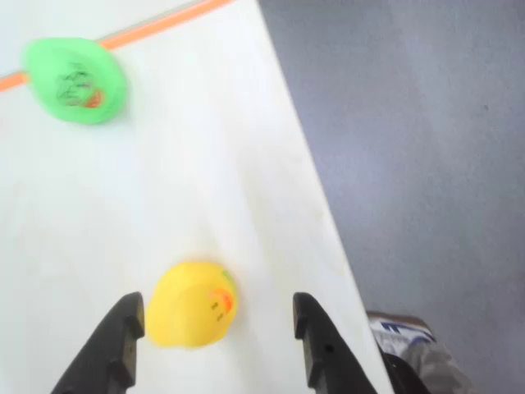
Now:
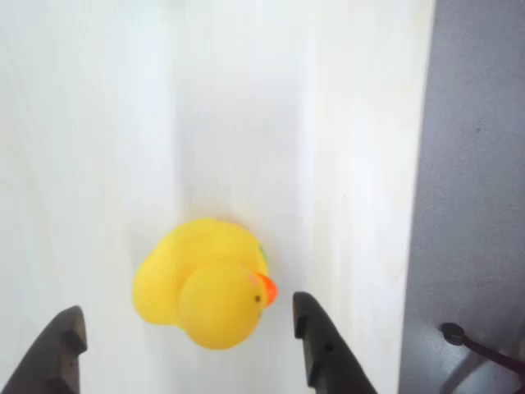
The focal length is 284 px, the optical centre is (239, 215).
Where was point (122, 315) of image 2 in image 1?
[140, 376]
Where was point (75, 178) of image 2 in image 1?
[79, 280]
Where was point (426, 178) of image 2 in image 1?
[415, 164]
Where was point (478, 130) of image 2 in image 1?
[446, 104]
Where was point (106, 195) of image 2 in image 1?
[104, 285]
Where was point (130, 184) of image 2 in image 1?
[119, 271]
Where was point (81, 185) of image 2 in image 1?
[85, 283]
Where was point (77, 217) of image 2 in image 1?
[88, 309]
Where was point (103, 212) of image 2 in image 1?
[105, 298]
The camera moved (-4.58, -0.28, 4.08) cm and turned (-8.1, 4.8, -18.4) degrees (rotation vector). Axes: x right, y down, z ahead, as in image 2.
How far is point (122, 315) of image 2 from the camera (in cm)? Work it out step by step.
Same point in image 1: (140, 376)
Lens distortion: small
With the camera's turn undone = (140, 376) rotated by (8.1, -4.8, 18.4) degrees = (80, 291)
Parallax in x = 80 - 122 = -42 px
Pixels from centre = 80 - 239 = -159 px
Depth = (focal length × move right - pixels from centre × move ahead) / parallax = (284 × (-4.58) - (-159) × 4.08) / (-42) = (-1300.72 - (-648.72)) / (-42) = -652 / (-42) = 15.5 cm
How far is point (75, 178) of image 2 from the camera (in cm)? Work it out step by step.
Same point in image 1: (79, 280)
Lens distortion: small
With the camera's turn undone = (79, 280) rotated by (8.1, -4.8, 18.4) degrees = (41, 182)
Parallax in x = 41 - 75 = -34 px
Pixels from centre = 41 - 239 = -198 px
Depth = (focal length × move right - pixels from centre × move ahead) / parallax = (284 × (-4.58) - (-198) × 4.08) / (-34) = (-1300.72 - (-807.84)) / (-34) = -492.88 / (-34) = 14.5 cm
